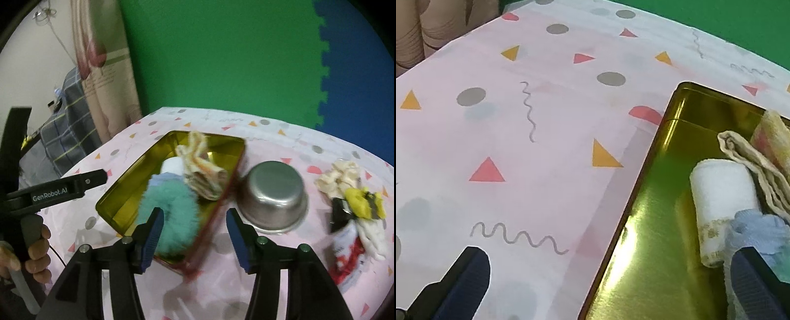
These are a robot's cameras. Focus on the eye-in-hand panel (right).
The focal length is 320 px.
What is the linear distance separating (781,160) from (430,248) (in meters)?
0.26

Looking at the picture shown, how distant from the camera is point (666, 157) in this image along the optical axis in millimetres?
277

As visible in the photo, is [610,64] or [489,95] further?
[610,64]

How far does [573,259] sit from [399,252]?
12.8cm

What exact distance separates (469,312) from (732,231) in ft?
0.50

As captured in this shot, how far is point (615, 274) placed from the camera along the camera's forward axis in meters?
0.20

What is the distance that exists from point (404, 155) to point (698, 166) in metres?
0.25

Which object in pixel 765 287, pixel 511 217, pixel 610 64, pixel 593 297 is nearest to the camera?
pixel 765 287

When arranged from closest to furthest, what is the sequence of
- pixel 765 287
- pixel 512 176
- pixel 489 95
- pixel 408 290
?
pixel 765 287, pixel 408 290, pixel 512 176, pixel 489 95

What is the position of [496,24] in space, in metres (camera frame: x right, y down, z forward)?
(-0.142, -0.197, 0.420)

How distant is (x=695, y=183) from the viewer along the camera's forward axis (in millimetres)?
231

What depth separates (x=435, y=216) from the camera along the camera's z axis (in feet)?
0.71

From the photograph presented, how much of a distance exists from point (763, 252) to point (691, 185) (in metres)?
0.08

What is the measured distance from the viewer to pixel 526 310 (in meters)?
0.18

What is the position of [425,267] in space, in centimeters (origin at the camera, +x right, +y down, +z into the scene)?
(-11.8, 7.4, 19.1)

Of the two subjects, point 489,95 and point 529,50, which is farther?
point 529,50

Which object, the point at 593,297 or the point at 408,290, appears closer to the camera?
the point at 593,297

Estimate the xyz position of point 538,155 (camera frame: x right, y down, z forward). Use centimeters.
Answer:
(-4.6, -0.4, 26.6)

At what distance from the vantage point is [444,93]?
1.022 feet

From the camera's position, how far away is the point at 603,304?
0.621ft

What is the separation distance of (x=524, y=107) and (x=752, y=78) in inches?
11.90

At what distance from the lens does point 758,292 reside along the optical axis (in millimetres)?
84

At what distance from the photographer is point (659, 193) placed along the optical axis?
251mm
